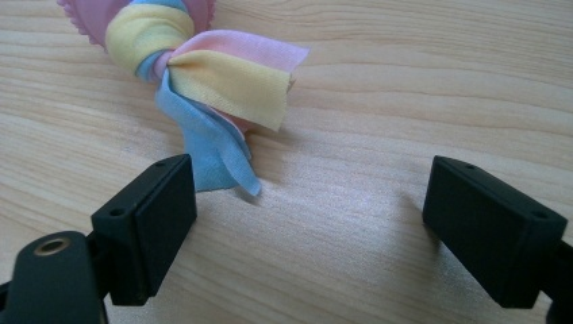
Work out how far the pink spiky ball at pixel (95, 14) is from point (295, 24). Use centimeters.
8.5 centimeters.

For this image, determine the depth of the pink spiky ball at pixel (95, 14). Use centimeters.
9.5 centimeters.

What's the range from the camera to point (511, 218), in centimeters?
6.1 centimeters.

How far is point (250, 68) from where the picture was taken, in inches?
3.4 inches.

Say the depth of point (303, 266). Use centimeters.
9.3 centimeters.

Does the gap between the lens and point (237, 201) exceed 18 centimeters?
No.

